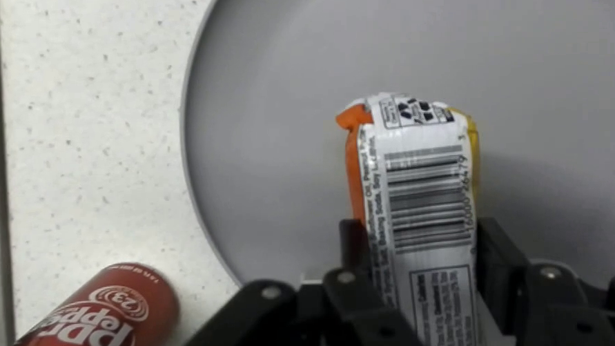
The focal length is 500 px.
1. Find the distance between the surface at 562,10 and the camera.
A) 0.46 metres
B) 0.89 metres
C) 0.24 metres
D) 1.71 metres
C
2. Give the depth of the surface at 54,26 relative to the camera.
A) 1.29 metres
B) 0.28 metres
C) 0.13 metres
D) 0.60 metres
B
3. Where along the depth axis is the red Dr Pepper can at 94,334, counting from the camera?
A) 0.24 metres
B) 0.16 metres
A
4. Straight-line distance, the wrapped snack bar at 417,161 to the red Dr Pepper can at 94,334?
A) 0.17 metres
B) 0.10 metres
A
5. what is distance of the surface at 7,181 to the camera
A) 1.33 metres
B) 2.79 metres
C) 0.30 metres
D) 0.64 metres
C
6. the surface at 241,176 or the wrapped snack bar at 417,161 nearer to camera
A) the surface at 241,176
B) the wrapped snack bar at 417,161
B
